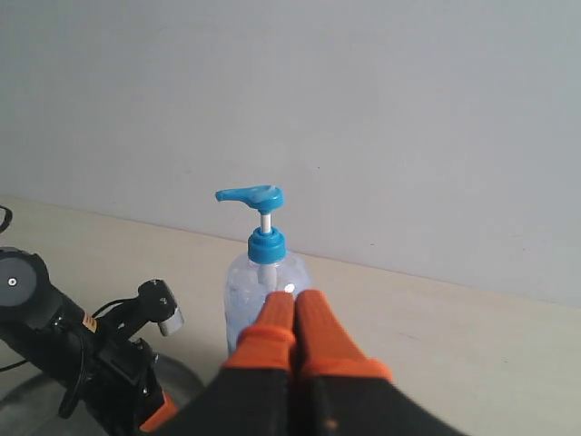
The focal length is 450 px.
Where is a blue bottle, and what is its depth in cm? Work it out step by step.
Position in the image: (269, 268)
Opposite edges: (228, 270), (305, 264)
Size in pixels = √((305 - 228)² + (270 - 264)²) = 77 px
Real size ≈ 7.7 cm
Distance = focal length · real size / size in pixels = 450 · 7.7 / 77 = 45.0 cm
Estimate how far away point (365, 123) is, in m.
0.64
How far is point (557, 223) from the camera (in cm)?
61.1
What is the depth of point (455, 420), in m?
0.49
